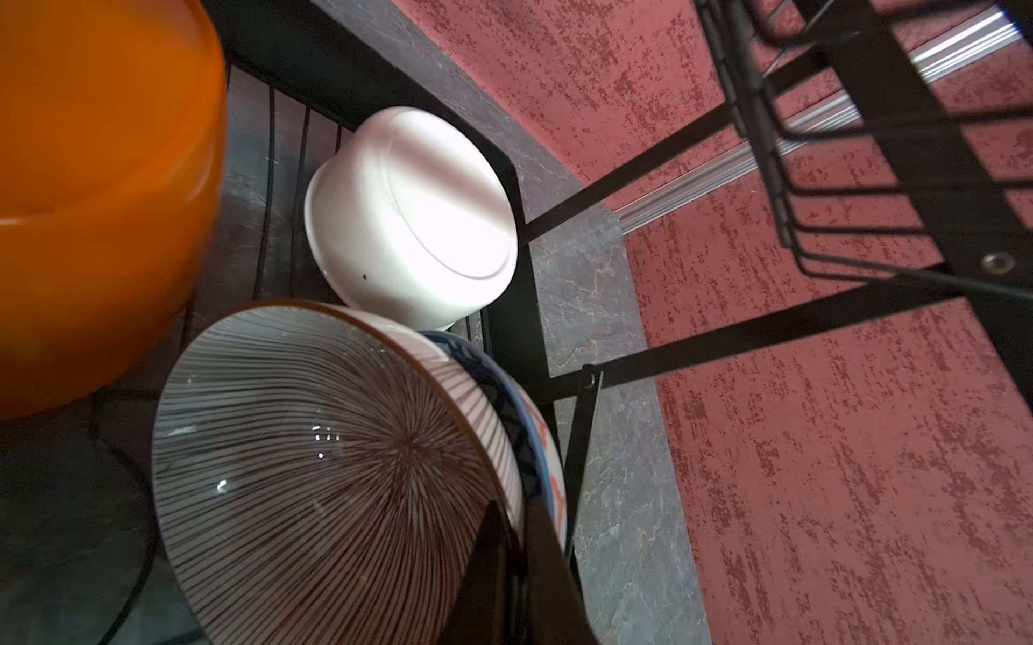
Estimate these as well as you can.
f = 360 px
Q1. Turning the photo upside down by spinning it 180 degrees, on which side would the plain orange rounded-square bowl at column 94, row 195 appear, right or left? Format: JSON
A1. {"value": "right"}

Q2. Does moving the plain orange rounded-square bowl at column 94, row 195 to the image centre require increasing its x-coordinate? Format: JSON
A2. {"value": "yes"}

